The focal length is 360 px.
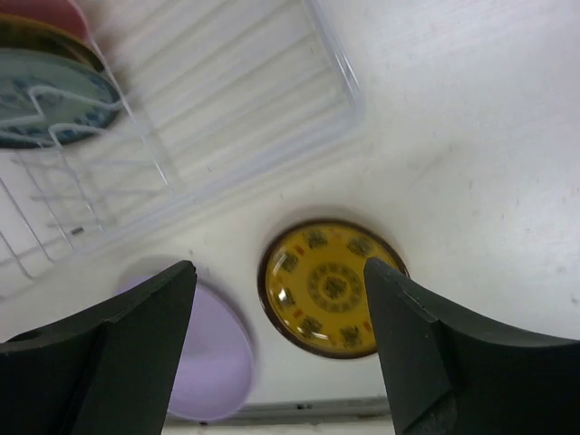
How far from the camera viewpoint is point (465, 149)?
11.09 inches

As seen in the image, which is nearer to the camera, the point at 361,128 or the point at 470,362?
the point at 470,362

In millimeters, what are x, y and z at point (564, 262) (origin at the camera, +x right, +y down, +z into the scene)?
(220, 34, 285)

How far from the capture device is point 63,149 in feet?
1.31

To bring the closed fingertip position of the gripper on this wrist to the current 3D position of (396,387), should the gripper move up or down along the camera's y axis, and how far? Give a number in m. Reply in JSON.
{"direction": "down", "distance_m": 0.031}

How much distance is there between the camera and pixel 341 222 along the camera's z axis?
328 millimetres

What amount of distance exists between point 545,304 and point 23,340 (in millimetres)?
356

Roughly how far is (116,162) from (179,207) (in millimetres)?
86

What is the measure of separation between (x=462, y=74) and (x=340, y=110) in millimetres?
95

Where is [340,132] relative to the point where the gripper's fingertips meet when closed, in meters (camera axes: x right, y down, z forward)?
(0.047, -0.094, 0.157)

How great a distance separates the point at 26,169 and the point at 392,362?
47.7cm

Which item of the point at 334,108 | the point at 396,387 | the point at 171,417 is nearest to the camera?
the point at 396,387

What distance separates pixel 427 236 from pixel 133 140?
0.30m

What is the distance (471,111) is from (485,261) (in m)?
0.12

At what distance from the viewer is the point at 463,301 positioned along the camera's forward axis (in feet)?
1.05

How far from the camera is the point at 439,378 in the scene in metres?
0.07

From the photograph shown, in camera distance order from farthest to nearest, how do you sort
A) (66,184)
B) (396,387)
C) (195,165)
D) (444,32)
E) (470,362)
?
1. (66,184)
2. (195,165)
3. (444,32)
4. (396,387)
5. (470,362)

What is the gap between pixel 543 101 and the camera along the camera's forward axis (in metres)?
0.26

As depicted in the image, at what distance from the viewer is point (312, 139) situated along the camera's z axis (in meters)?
0.32

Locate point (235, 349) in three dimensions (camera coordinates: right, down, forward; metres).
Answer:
(-0.066, 0.150, 0.416)

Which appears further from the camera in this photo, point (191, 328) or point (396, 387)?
point (191, 328)

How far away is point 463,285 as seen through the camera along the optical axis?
31.5 cm

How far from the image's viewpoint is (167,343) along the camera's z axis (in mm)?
116

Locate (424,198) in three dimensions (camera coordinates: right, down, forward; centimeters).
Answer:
(11.2, -1.9, 30.2)

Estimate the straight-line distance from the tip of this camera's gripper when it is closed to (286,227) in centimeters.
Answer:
20.0

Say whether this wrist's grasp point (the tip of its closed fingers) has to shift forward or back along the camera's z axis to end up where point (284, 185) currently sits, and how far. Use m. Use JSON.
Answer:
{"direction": "forward", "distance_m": 0.188}

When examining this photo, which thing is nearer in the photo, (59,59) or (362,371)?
(59,59)
